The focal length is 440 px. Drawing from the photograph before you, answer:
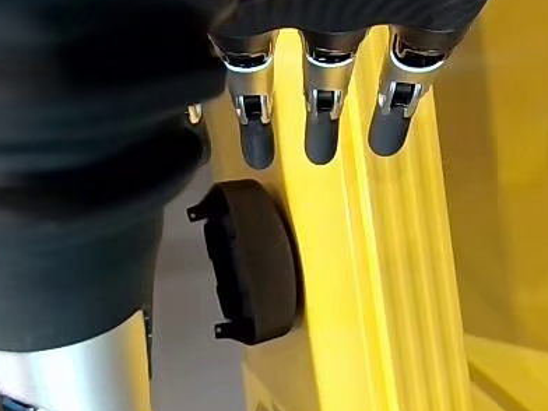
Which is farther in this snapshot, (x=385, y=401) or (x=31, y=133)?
(x=385, y=401)

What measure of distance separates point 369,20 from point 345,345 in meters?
0.131

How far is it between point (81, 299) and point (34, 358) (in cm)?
1.6

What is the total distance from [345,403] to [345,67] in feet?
0.440

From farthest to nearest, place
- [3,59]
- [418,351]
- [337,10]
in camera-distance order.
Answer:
[418,351]
[337,10]
[3,59]

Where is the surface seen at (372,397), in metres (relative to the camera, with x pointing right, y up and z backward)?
(0.036, -0.070, -0.157)

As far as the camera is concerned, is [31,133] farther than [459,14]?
No

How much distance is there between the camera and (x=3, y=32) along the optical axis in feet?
0.147

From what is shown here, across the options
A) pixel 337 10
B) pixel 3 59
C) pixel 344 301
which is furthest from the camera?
pixel 344 301

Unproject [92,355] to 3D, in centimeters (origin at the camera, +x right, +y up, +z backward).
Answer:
(-3.1, -2.6, -7.7)

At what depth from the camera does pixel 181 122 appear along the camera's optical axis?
6.6 centimetres

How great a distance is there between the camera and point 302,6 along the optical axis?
75mm

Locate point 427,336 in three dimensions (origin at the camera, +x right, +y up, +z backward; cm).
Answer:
(5.3, -4.5, -14.9)

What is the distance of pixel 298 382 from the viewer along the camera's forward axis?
23.8cm

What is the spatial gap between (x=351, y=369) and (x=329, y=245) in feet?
0.166

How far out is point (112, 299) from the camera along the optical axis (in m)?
0.072

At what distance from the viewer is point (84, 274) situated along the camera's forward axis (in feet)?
0.215

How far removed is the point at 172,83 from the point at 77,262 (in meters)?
0.029

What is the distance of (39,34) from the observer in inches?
1.81

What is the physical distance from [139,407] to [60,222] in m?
0.049

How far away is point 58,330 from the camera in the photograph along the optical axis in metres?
0.070

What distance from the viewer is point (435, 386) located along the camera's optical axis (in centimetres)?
14.9

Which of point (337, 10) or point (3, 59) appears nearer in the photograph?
point (3, 59)
